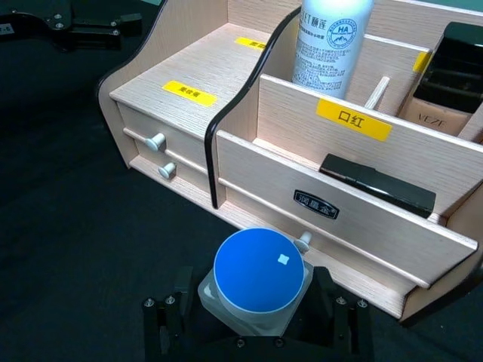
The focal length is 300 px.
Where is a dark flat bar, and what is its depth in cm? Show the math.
Location: (377, 184)
Opposite edges: (323, 162), (433, 206)
Size in the image = √((433 - 323)² + (206 - 162)²) = 118 px
Real size ≈ 7.6 cm
Distance from the camera = focal length × real size / size in the image = 300 × 7.6 / 118 = 19.3 cm
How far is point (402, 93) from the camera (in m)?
0.226
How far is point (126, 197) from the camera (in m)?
0.277
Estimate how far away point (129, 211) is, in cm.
26.7
